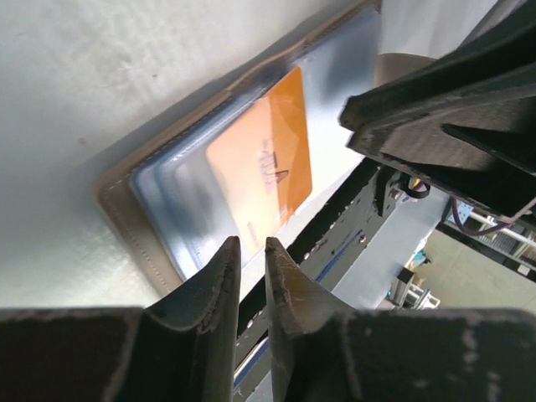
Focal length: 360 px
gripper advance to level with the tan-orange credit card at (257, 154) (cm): 3
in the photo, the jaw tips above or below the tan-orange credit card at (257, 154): below
